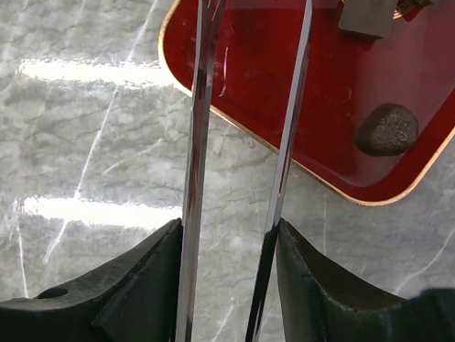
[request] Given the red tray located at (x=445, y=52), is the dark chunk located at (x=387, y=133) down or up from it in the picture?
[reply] down
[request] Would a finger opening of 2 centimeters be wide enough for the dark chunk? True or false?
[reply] false
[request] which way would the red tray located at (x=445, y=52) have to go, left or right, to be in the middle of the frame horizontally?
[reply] left
